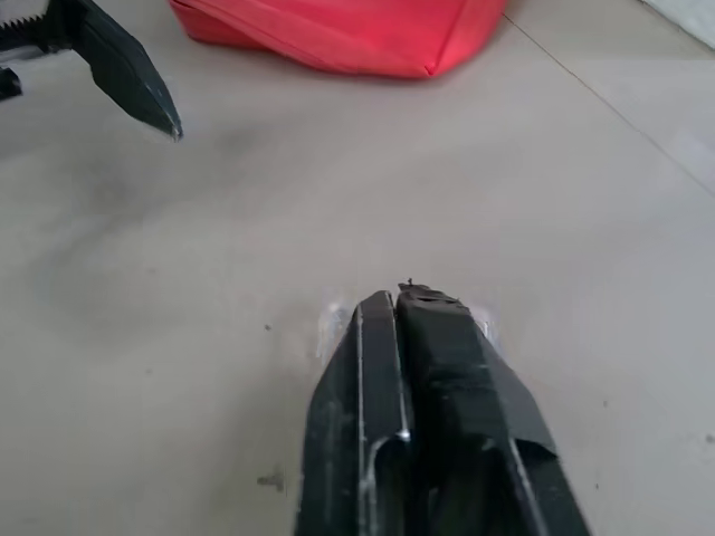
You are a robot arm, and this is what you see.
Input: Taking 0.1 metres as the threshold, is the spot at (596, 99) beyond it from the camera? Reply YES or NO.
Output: YES
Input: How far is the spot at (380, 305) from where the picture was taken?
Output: Depth: 8 centimetres.
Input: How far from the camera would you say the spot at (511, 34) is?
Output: Close to 26 centimetres.
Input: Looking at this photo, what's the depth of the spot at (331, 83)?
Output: Roughly 24 centimetres.
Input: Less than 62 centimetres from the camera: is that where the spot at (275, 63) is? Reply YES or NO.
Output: YES
